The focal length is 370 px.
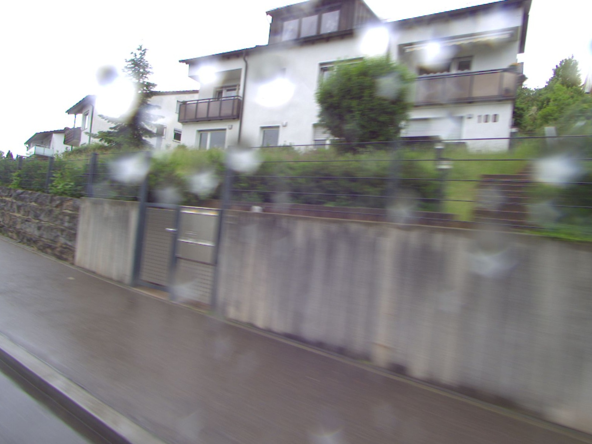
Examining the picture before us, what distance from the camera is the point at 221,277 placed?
528 centimetres

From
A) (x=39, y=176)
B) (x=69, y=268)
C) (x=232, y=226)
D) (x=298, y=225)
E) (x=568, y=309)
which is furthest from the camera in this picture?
(x=39, y=176)

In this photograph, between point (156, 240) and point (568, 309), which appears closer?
point (568, 309)

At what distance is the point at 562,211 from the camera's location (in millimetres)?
3446

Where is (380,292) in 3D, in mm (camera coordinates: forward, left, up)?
(4042, -936, -751)

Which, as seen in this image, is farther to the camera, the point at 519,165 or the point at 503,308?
the point at 519,165

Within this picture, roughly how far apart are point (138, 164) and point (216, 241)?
3410mm

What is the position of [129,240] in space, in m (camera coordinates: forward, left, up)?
(6.59, 3.01, -0.33)

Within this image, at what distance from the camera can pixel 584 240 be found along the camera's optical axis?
313cm

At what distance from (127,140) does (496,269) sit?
16.5 meters

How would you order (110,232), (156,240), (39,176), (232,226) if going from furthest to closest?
1. (39,176)
2. (110,232)
3. (156,240)
4. (232,226)

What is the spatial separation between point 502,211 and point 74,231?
28.3 ft

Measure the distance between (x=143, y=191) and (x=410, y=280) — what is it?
4.83m

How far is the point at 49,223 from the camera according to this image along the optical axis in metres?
9.13

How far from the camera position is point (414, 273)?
3.86 meters

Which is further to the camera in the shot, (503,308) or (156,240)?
(156,240)

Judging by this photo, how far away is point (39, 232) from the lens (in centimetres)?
929

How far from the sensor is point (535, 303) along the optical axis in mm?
3274

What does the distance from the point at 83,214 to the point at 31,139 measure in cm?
5380

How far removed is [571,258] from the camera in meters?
3.19

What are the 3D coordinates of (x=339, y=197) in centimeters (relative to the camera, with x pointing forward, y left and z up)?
(600, -72, 39)

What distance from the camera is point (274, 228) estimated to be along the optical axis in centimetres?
486

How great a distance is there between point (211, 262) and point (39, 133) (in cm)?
5222
